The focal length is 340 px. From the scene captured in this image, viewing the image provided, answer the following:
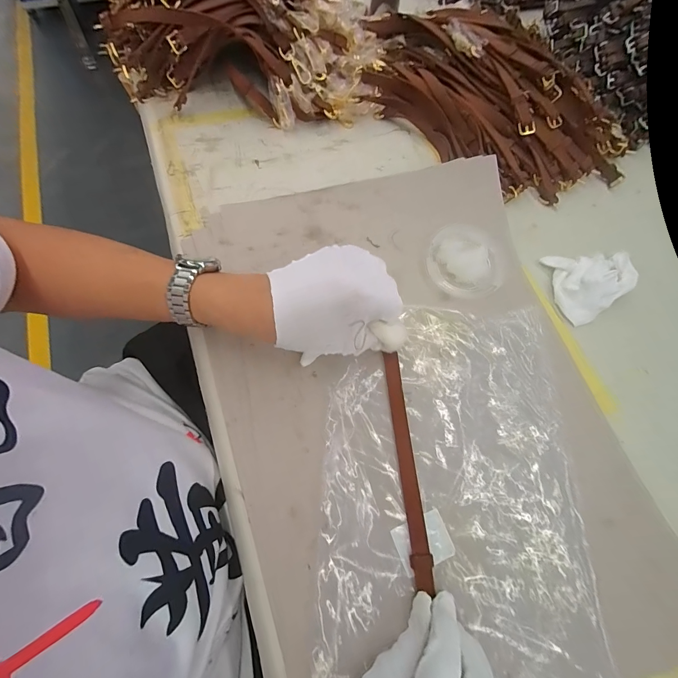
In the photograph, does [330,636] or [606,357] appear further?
[606,357]

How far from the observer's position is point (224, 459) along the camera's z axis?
32.6 cm

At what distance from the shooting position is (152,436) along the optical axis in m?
0.275

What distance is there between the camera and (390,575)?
0.292m

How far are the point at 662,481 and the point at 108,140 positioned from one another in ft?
6.950

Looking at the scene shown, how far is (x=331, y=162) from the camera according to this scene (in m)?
0.508

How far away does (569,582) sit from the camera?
306 mm

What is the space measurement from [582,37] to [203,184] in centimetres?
70.5

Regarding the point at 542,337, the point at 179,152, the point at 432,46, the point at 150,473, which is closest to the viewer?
the point at 150,473

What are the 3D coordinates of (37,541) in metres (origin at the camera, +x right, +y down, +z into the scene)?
(-0.162, 0.109, 0.183)

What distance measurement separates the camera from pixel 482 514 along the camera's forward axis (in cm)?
32.5

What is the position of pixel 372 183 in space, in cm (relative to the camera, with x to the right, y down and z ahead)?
(4.4, -20.4, 44.7)

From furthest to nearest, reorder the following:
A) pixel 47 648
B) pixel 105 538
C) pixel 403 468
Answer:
pixel 403 468
pixel 105 538
pixel 47 648

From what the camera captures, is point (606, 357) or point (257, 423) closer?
point (257, 423)

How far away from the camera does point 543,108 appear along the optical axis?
505 millimetres

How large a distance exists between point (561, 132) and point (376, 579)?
0.623m

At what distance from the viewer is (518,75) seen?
0.517m

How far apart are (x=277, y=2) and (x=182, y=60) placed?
6.09 inches

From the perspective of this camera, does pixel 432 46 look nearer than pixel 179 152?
No

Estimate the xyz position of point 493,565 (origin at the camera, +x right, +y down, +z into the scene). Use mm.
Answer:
(139, 205, 307)

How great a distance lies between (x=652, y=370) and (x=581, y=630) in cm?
29.5

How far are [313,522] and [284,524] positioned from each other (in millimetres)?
26

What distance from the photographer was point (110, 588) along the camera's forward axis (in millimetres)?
212
